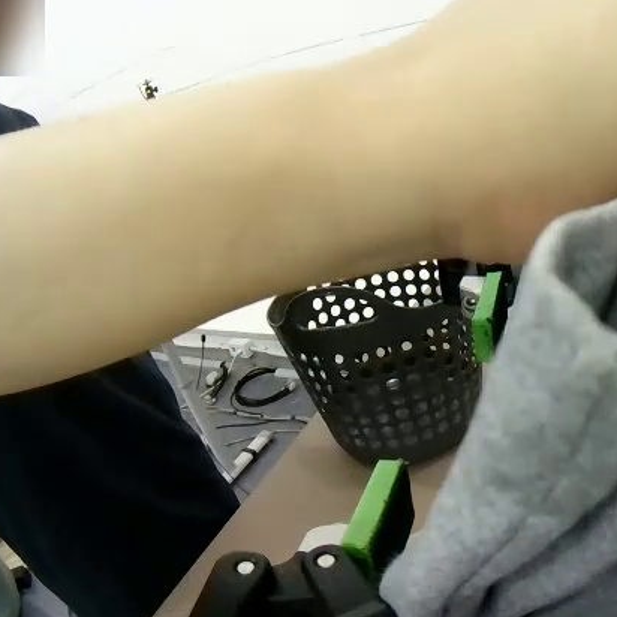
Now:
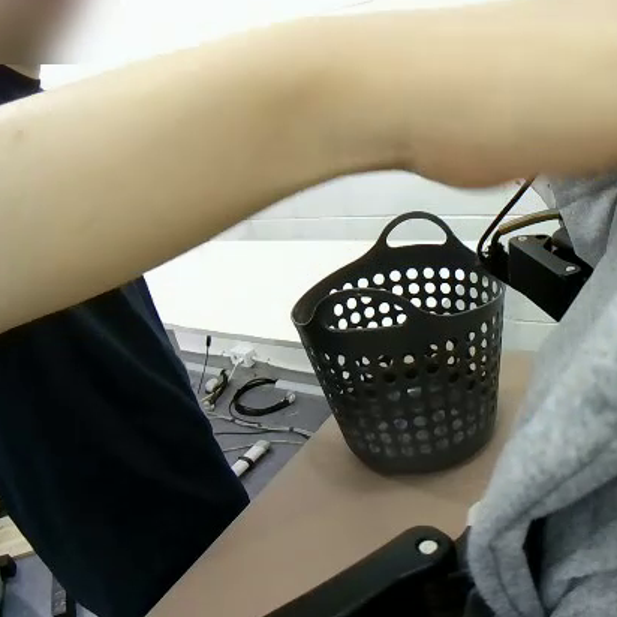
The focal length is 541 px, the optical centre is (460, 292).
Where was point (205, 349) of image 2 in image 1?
[202, 344]
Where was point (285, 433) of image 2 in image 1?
[287, 422]
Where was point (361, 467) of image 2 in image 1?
[350, 461]
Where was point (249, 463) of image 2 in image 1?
[253, 455]
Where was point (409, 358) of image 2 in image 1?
[384, 352]
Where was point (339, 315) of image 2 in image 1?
[318, 309]
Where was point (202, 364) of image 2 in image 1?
[200, 358]
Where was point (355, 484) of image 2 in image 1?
[344, 478]
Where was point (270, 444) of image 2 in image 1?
[272, 433]
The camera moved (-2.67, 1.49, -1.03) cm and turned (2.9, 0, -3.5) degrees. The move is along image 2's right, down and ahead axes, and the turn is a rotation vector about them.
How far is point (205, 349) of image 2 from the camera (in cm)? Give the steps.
Match in image 1: (202, 344)
Lens distortion: too large to triangulate
Depth by eye ≈ 241.5 cm
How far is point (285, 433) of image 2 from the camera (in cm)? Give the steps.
Match in image 1: (287, 422)
Lens distortion: too large to triangulate
Depth by eye ≈ 196.4 cm
